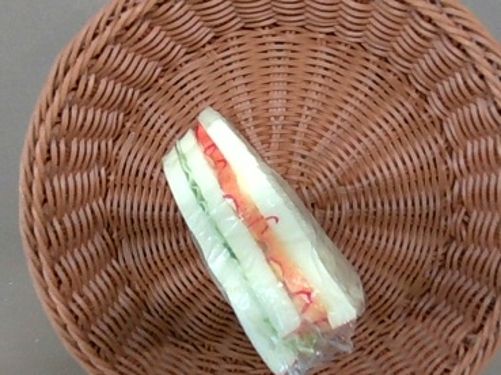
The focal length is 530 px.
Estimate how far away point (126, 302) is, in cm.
34.0
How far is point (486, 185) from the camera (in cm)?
30.6
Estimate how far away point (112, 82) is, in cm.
29.7
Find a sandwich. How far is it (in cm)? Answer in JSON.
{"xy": [261, 246], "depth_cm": 24.8}
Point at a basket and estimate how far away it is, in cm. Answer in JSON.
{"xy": [432, 128], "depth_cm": 32.1}
